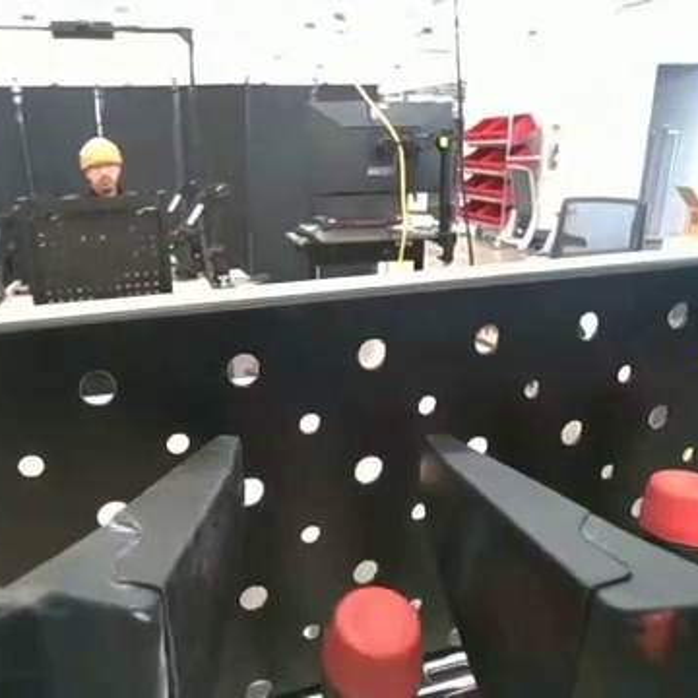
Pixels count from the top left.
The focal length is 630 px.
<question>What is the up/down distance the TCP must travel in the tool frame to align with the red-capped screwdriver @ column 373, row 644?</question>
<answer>12 mm down.</answer>
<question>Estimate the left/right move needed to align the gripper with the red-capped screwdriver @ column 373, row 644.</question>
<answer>2 mm right.</answer>
